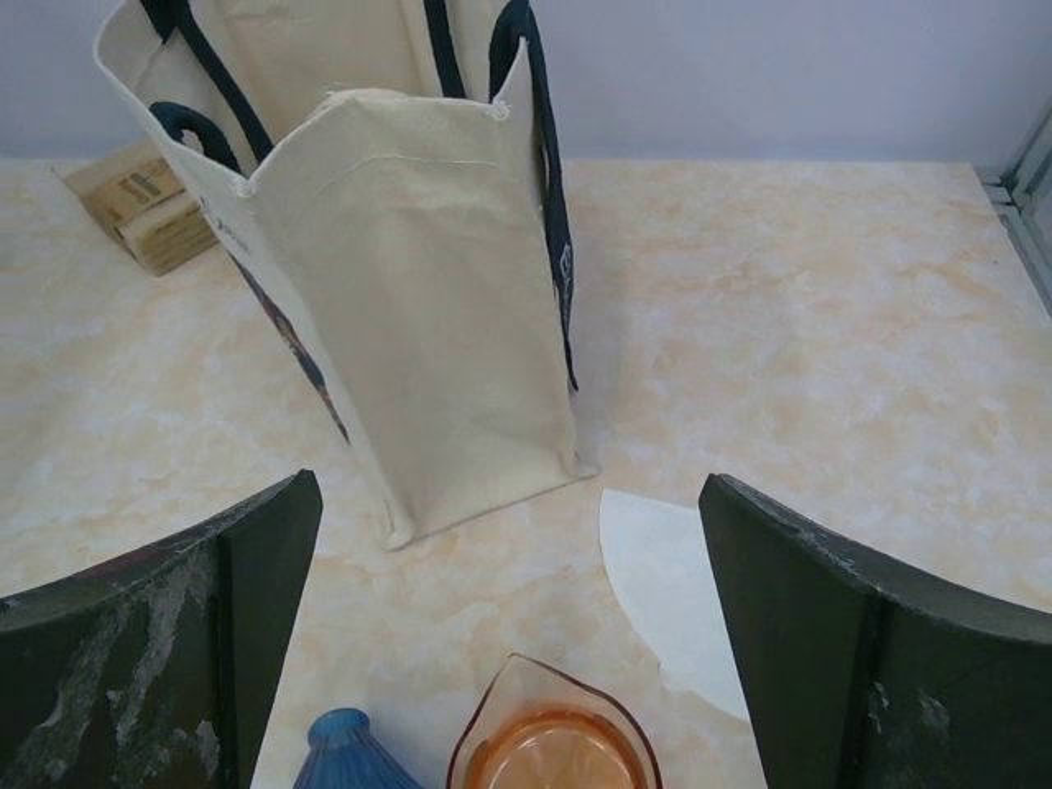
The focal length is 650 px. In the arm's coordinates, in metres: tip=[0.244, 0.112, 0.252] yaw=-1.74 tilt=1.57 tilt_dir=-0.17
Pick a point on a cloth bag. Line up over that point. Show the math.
Cloth bag: at (364, 147)
Spot straight below the gripper: (554, 734)
Error right in the picture ≈ -0.062 m
Error up in the picture ≈ 0.167 m
Picture right, in the arm's axes = (cos(yaw), sin(yaw)) = (cos(-1.74), sin(-1.74)) = (-0.168, -0.986)
Picture up, in the arm's axes = (-sin(yaw), cos(yaw)) = (0.986, -0.168)
Move = error right * picture right + error up * picture up = -0.062 * (-0.168, -0.986) + 0.167 * (0.986, -0.168) = (0.175, 0.033) m
Target = tip + move = (0.244, 0.112) + (0.175, 0.033) = (0.419, 0.145) m
Length of the move = sqrt(0.175^2 + 0.033^2) = 0.178 m
Lined up before the move (within 0.02 m)? 0.178 >= 0.02, so no
